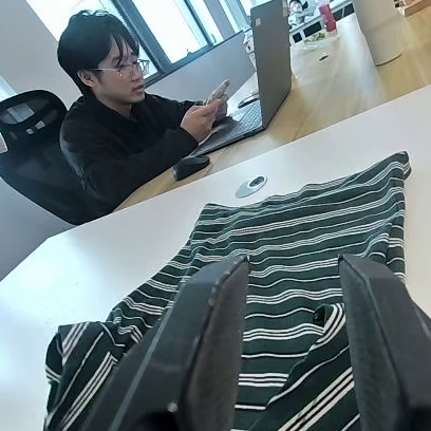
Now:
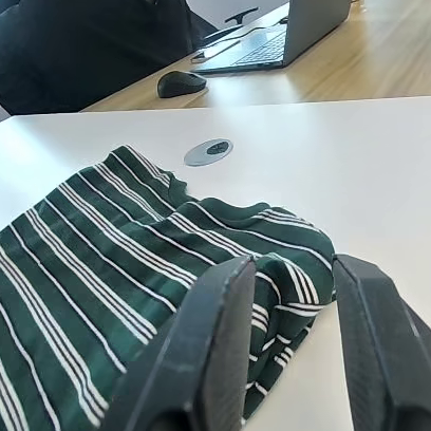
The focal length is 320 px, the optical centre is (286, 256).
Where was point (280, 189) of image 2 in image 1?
[317, 182]
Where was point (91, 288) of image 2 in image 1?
hidden
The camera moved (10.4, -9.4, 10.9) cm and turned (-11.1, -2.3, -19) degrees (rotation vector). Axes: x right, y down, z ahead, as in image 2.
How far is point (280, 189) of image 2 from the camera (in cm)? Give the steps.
In image 1: (317, 182)
Lens distortion: small
Without the rotation = (317, 182) rotated by (11.1, 2.3, 19) degrees = (367, 131)
Parallax in x = 367 - 280 = 87 px
Pixels from centre = 367 - 286 = 81 px
Depth = (focal length * move right - pixels from centre * move ahead) / parallax = (320 * 10.4 - 81 * 10.9) / 87 = (3328 - 882.9) / 87 = 2445.1 / 87 = 28.1 cm
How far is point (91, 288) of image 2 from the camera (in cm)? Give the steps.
In image 1: hidden, so can't triangulate
Depth ~ 22.2 cm
